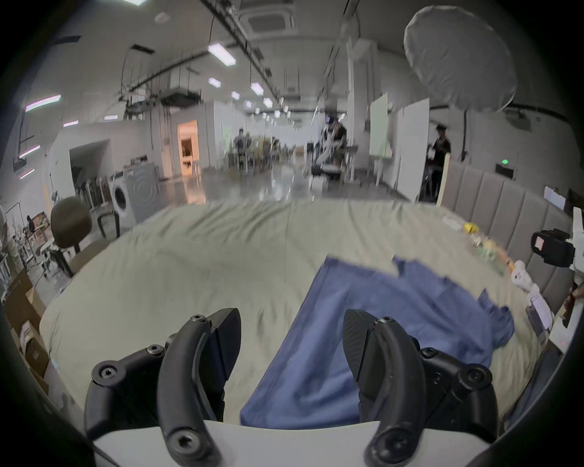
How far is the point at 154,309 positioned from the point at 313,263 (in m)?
0.426

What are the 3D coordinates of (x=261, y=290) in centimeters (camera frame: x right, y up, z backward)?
(-7.1, -12.8, -37.9)

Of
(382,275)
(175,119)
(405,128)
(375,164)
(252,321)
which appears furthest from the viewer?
(175,119)

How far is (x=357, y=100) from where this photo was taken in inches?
169.08

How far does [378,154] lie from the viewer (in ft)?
11.242

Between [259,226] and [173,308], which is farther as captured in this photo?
[259,226]

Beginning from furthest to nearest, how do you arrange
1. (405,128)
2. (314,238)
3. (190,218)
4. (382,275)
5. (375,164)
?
(375,164) → (405,128) → (190,218) → (314,238) → (382,275)

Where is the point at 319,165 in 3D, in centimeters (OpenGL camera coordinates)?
(64.0, 159.8, -379.9)

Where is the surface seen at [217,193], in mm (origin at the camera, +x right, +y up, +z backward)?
(-1615, 884, -3447)

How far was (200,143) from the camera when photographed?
5759 mm

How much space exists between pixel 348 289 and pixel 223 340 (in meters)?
0.340

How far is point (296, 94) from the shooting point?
5.796 metres

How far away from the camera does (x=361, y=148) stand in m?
4.831

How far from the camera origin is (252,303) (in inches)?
13.55

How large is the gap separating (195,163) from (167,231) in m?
6.331

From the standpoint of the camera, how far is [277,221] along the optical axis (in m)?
0.707

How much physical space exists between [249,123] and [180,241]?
24.247 ft

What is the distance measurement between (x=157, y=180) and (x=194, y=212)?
198.1 centimetres

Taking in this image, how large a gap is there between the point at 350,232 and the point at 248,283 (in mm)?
414

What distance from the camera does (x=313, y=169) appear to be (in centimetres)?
387.3

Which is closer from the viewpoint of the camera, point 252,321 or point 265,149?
point 252,321

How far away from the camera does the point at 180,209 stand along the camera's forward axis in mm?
915
